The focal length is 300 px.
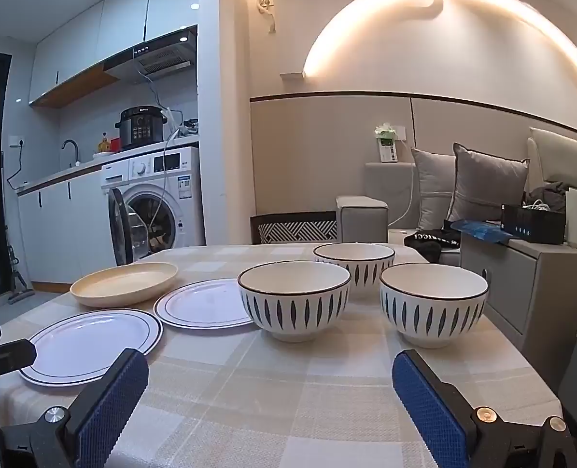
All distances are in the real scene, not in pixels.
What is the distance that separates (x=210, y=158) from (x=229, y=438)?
4.424 ft

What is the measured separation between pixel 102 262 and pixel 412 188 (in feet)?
6.412

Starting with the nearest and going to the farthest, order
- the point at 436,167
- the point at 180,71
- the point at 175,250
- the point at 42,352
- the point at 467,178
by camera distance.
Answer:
the point at 42,352, the point at 175,250, the point at 467,178, the point at 436,167, the point at 180,71

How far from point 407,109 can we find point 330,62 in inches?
22.76

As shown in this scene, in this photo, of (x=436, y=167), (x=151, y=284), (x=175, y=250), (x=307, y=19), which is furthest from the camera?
(x=307, y=19)

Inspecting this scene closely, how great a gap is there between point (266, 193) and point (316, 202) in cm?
32.3

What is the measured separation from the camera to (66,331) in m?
0.284

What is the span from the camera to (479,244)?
713mm

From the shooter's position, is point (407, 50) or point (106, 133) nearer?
point (407, 50)

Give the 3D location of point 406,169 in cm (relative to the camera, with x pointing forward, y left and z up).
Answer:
(160.9, -68.4, 38.9)

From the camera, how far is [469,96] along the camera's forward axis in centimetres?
159.3

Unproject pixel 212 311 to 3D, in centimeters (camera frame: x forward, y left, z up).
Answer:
(36.1, 9.7, -9.8)

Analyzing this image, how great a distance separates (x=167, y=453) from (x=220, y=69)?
5.013ft

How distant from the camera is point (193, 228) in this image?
139.1 cm

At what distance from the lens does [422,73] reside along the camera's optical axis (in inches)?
64.35

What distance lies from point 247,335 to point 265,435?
14.9 centimetres

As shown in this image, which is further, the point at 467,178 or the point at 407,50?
the point at 407,50

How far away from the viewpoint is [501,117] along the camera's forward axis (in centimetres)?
154.0

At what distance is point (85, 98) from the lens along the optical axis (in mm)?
1993

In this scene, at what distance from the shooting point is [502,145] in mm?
1560

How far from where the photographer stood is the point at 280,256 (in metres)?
0.666

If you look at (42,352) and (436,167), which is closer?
(42,352)

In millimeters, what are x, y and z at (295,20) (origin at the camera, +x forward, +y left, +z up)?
(1635, -74, 1464)
